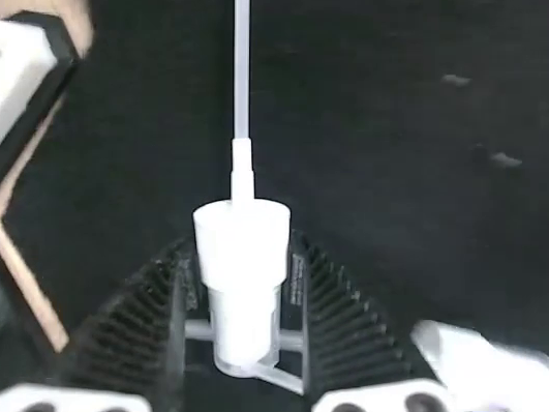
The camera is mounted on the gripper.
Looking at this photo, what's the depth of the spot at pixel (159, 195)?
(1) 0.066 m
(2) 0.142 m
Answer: (2)
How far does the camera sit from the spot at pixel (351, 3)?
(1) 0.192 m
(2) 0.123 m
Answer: (2)
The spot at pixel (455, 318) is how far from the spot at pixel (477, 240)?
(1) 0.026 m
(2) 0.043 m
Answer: (1)
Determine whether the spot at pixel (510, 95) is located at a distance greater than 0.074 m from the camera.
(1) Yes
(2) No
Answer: (1)
